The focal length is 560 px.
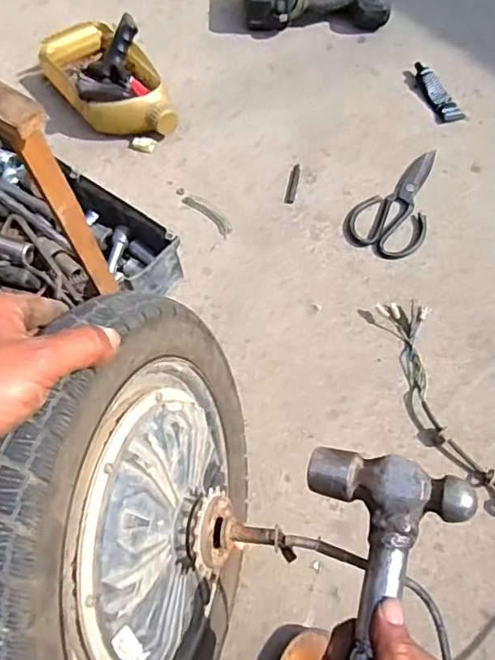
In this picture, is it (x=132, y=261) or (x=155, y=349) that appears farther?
(x=132, y=261)

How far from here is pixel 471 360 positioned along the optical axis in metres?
0.655

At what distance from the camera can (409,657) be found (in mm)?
314

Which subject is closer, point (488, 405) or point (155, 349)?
point (155, 349)

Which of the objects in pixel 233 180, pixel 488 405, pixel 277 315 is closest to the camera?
pixel 488 405

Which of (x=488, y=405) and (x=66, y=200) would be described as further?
(x=488, y=405)

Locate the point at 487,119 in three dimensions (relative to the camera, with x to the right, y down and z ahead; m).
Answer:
(0.341, -0.300, 0.795)

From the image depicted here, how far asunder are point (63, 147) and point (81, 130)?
0.124 feet

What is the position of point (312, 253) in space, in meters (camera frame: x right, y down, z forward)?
(0.085, -0.100, 0.732)

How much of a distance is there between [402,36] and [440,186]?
0.948ft

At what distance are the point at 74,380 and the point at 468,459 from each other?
452 millimetres

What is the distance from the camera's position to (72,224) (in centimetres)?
50.3

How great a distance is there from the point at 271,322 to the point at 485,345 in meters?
0.256

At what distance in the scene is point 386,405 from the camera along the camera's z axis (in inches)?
25.23

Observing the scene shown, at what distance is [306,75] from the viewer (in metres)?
0.867

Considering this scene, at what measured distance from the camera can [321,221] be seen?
749 millimetres

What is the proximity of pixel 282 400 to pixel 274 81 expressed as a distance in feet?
1.672

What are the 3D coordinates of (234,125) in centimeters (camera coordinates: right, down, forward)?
(-2.0, -30.2, 83.0)

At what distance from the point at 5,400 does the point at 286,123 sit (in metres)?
0.670

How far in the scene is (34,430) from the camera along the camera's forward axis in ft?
0.987

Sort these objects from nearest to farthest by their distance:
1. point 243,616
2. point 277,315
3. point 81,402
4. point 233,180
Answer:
point 81,402, point 243,616, point 277,315, point 233,180

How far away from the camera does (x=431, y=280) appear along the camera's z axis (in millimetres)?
703

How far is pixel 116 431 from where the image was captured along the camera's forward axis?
380mm
